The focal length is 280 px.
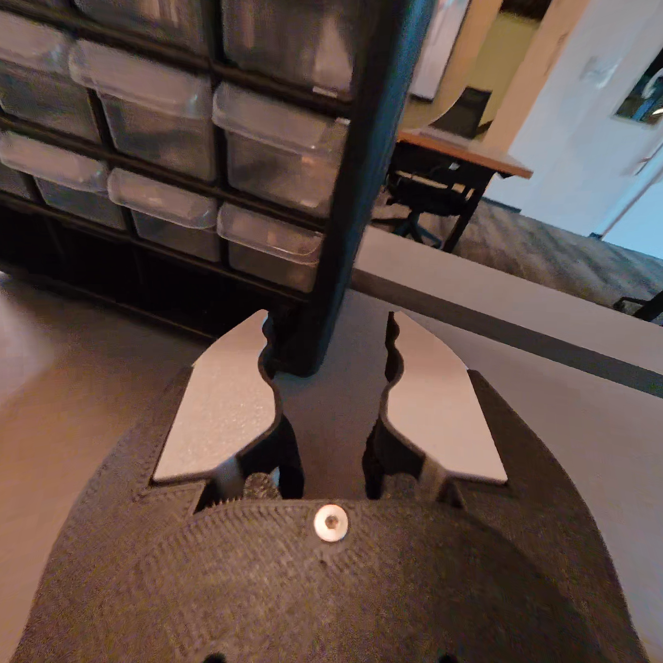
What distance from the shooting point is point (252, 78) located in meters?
0.103

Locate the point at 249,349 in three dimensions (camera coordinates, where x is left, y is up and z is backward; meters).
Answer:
(0.029, -0.006, -0.099)

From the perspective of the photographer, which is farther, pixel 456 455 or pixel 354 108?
pixel 354 108

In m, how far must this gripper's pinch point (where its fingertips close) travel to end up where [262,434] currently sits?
0.084

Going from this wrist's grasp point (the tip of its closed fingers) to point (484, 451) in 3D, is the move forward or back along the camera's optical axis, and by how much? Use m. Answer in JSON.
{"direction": "back", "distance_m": 0.078}

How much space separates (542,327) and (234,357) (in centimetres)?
38.0

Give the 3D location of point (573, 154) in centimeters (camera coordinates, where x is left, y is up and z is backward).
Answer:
(-291.8, 214.2, -336.0)

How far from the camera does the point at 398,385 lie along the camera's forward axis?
8.5cm

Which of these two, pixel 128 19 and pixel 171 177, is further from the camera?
pixel 171 177

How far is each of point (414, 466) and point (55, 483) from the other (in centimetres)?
16.6

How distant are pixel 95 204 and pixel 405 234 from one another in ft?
6.959

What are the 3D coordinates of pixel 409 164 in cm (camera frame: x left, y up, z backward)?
(-40.1, 86.6, -143.9)

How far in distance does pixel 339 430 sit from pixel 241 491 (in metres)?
0.120

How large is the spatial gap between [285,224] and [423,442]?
4.47 inches

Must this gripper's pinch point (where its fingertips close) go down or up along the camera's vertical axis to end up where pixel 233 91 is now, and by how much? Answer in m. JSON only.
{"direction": "up", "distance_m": 0.084}

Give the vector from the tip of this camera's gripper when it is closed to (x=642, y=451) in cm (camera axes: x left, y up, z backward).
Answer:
(-25.6, -10.7, -8.4)

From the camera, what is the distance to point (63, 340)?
18.3cm

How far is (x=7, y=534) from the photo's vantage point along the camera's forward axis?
0.115 meters

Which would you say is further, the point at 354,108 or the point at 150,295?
the point at 150,295

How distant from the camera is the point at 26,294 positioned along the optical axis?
203 millimetres

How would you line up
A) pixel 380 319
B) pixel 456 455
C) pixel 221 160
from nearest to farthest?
pixel 456 455
pixel 221 160
pixel 380 319

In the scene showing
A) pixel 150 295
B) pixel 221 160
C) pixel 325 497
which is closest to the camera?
pixel 221 160

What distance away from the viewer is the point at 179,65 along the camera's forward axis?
0.353 ft

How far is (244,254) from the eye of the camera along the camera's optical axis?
15.5 centimetres

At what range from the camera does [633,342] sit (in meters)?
0.367

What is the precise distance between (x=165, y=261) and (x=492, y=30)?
634.4 cm

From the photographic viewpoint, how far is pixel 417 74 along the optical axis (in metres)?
0.228
